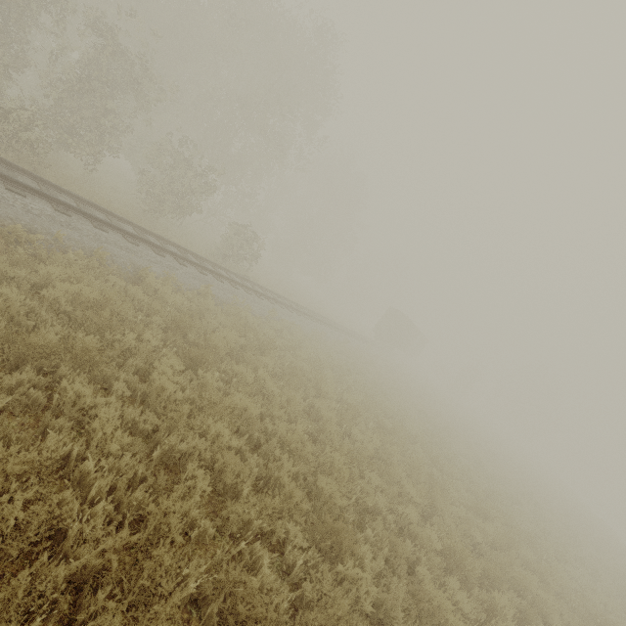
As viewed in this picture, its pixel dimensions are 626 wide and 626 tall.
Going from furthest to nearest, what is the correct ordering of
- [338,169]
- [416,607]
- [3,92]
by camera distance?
[338,169] → [3,92] → [416,607]

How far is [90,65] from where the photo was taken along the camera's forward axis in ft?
40.8

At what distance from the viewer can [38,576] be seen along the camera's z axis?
2.39 metres

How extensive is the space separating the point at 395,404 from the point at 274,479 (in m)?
12.6

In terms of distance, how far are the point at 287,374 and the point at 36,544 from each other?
7073mm

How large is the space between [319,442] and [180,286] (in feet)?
21.6

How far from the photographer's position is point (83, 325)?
5766mm

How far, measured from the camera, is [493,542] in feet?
28.6

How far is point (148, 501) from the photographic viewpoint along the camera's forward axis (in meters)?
3.52

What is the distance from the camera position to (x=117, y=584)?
2.72 m

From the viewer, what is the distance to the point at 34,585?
2492 mm

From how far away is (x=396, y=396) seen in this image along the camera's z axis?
55.8 feet

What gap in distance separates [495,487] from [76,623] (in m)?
16.3

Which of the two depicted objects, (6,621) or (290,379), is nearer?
(6,621)

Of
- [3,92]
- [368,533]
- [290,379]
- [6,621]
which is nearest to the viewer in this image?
[6,621]

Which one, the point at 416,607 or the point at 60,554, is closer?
the point at 60,554

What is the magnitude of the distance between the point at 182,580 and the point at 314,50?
1143 inches

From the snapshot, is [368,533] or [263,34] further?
[263,34]

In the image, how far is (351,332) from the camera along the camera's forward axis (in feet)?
106

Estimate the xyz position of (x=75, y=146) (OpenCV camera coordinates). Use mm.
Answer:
(-9745, -6852, 12859)

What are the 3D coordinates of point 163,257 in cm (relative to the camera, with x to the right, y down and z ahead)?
(-528, -196, 1108)
